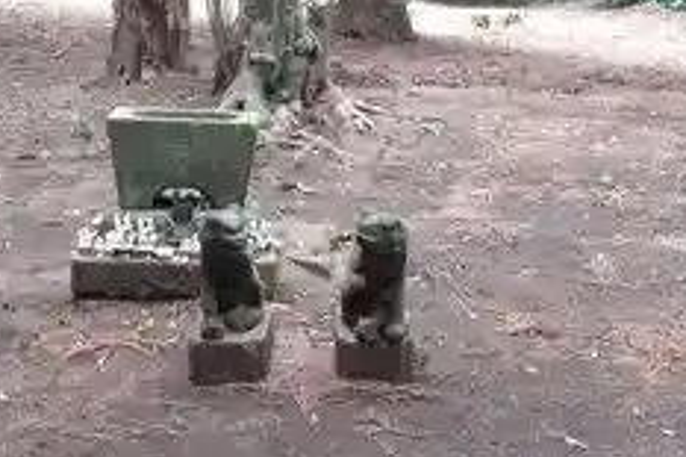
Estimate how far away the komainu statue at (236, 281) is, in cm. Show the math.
Edges: (230, 207), (233, 334)
True size ≈ 32.2 cm
Size in pixels = √((233 - 230)² + (334 - 207)²) = 127 px
Focal length ≈ 1480 px
Distance = focal length × true size / size in pixels = 1480 × 32.2 / 127 = 375.2 cm
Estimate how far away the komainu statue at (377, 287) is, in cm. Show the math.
Edges: (375, 214), (371, 344)
True size ≈ 32.5 cm
Size in pixels = √((375 - 371)² + (344 - 214)²) = 130 px
Distance = focal length × true size / size in pixels = 1480 × 32.5 / 130 = 370.0 cm
